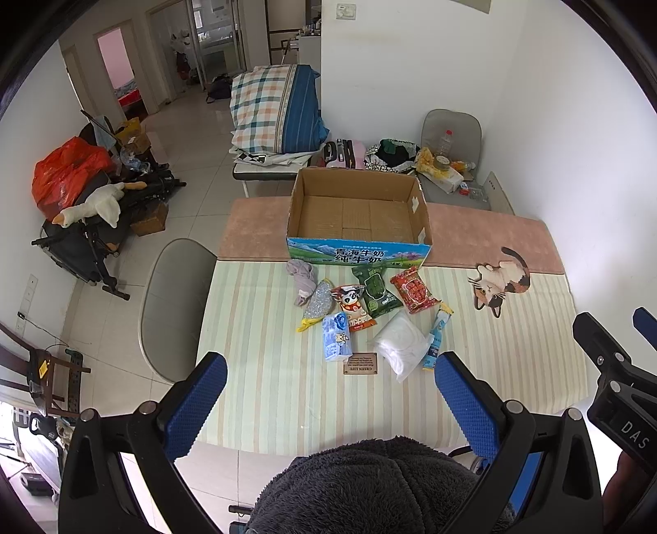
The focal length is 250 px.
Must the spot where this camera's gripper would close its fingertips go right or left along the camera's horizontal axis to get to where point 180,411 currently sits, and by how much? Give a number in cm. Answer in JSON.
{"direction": "left", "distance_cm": 5.3}

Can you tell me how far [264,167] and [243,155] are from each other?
0.181 m

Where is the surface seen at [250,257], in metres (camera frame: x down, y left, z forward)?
(-0.055, 0.212, 0.651)

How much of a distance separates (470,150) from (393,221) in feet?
3.260

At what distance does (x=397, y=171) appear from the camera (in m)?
1.258

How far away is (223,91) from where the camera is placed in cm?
267.0

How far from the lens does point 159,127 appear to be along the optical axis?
251.4cm

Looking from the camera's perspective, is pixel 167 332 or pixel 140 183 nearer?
pixel 167 332

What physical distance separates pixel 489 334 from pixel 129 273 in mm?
2103

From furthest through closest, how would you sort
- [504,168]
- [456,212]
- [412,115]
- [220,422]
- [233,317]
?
[412,115] > [504,168] > [456,212] > [233,317] > [220,422]

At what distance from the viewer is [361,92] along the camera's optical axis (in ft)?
3.455

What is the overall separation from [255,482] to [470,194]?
189.7cm

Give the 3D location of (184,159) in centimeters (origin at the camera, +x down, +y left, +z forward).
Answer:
(-120.5, 147.1, 204.5)

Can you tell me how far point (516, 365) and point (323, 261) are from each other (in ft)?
1.957

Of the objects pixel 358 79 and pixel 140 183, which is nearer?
pixel 358 79

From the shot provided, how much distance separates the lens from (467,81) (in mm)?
866

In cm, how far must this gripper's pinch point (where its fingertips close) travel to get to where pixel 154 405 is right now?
9.1

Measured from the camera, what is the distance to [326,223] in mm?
697

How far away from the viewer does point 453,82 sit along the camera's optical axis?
2.944 ft

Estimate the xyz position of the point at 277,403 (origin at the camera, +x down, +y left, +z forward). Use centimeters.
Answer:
(26.8, 11.3, 48.6)

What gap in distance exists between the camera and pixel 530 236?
72.0 centimetres

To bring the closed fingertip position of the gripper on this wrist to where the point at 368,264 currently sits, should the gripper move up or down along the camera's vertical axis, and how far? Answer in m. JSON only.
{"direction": "up", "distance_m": 0.069}

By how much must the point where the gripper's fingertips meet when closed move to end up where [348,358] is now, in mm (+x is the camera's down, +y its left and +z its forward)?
(142, -41, 409)

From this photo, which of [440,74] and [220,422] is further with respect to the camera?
[440,74]

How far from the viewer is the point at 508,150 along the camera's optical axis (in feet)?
3.110

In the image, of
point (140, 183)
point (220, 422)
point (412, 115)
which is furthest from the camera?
point (140, 183)

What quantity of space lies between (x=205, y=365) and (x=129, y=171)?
2196 mm
